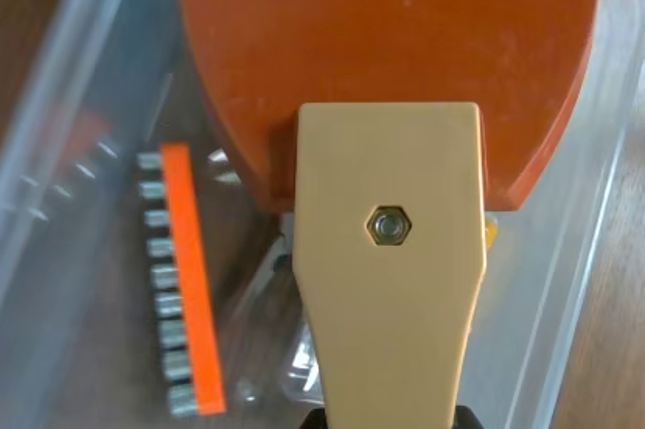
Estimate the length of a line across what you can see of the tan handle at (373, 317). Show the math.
True size ≈ 2.7 cm
Edges: (308, 317), (471, 317)
Apparent size = 471 - 308 = 163 px
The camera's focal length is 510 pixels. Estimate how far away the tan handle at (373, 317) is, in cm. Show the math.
Depth = focal length × true size / apparent size = 510 × 2.7 / 163 = 8.4 cm
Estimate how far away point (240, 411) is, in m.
0.244
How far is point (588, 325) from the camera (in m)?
0.313
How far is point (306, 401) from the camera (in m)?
0.254
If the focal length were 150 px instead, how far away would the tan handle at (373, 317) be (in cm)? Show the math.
Depth = focal length × true size / apparent size = 150 × 2.7 / 163 = 2.5 cm
